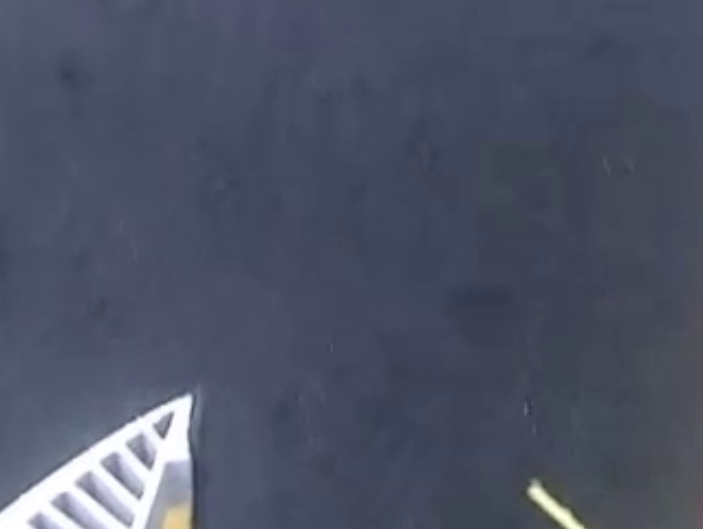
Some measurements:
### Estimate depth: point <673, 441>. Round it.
24 cm

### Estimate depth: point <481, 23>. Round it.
31 cm

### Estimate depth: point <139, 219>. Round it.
26 cm

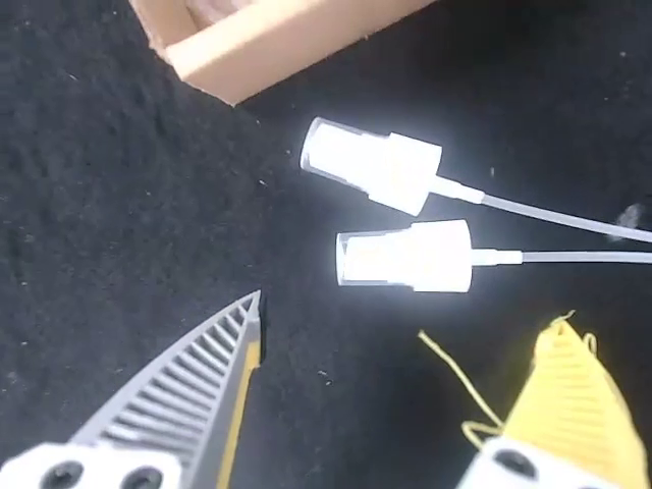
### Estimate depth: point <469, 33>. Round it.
16 cm

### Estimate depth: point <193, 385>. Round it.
10 cm

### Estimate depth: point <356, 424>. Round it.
17 cm

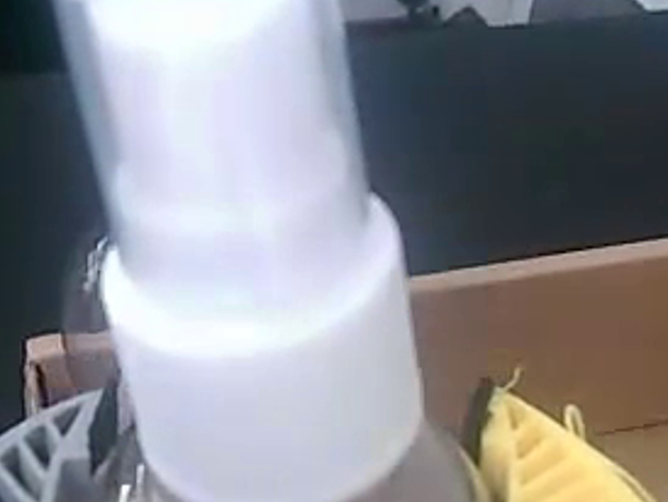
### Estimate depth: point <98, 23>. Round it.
8 cm

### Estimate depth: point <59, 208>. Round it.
34 cm

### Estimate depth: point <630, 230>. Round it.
35 cm

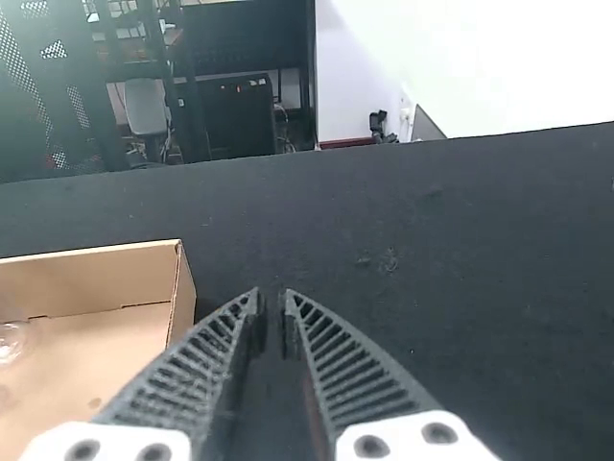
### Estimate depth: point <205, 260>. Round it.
32 cm

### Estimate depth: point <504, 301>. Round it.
27 cm

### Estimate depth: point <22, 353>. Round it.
27 cm

